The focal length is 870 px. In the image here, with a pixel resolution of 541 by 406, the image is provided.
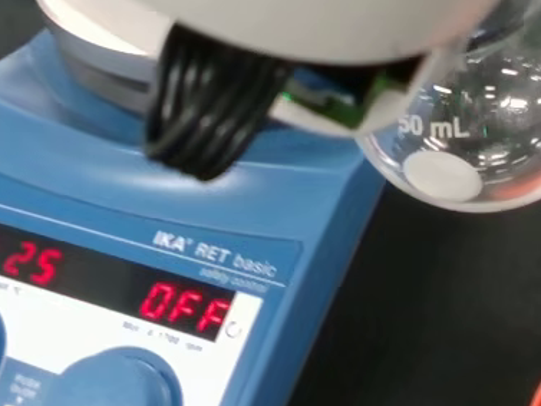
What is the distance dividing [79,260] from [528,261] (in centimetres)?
16.0

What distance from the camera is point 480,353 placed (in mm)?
294

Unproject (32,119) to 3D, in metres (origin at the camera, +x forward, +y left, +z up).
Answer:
(0.316, 0.083, 0.029)

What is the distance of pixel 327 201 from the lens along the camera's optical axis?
27.3 centimetres

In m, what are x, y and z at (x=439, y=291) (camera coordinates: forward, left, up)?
(0.316, -0.062, -0.033)

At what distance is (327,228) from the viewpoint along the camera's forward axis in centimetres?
27.0

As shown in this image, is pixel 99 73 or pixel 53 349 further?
pixel 99 73

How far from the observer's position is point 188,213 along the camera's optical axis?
282mm

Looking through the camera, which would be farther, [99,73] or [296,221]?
[99,73]

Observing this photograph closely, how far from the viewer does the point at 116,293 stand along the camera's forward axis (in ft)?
0.901

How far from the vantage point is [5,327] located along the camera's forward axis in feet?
0.918

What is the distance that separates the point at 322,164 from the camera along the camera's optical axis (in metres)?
0.285

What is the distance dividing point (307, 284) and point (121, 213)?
2.65 inches

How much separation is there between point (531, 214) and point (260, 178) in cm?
11.9

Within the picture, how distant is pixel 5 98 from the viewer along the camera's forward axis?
0.328 m

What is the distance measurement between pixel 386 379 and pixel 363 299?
0.036 metres

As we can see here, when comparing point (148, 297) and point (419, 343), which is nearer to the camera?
point (148, 297)

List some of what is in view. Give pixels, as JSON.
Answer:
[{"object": "round-bottom flask", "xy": [513, 105]}]
